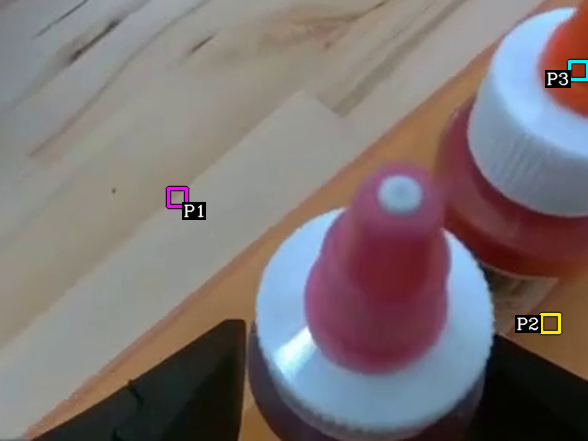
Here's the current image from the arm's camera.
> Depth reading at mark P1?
182 mm
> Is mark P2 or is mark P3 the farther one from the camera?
mark P2
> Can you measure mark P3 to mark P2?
105 mm
